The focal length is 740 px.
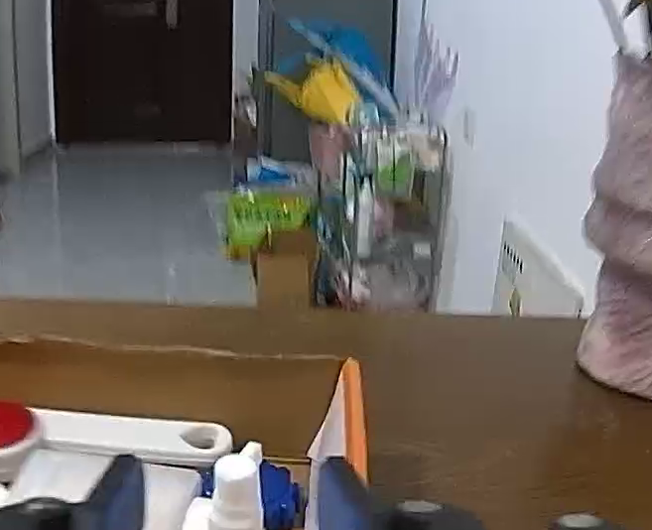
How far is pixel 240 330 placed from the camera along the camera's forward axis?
0.56 metres

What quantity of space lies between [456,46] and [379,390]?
1.61 meters

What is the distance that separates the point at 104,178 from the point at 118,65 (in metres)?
0.97

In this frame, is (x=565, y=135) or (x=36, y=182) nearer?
(x=565, y=135)

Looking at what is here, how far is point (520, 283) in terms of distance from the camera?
135.7cm

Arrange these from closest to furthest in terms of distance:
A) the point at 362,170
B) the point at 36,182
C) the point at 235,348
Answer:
the point at 235,348 → the point at 362,170 → the point at 36,182

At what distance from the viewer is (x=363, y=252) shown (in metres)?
2.10

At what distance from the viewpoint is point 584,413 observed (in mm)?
477

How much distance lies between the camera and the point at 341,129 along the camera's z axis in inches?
88.41

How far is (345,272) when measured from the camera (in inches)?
86.28

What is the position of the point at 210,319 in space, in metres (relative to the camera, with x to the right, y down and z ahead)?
(-0.091, 0.043, 0.580)

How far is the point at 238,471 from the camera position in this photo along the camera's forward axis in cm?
24.1

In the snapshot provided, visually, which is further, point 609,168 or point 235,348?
point 235,348

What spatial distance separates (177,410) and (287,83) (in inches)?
94.75

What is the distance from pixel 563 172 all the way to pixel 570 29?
0.25 m

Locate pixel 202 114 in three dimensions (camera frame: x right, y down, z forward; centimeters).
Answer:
(-77.4, -96.7, 462.1)

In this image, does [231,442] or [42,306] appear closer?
[231,442]

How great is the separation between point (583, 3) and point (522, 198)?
43.0 centimetres

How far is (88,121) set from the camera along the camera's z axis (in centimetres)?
455.1

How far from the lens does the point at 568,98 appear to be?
1.21 m

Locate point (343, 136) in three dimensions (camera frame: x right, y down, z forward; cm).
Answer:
(5.9, -39.7, 226.8)

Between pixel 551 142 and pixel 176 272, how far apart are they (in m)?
1.71

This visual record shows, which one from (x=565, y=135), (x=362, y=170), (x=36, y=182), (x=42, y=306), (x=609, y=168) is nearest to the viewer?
(x=609, y=168)
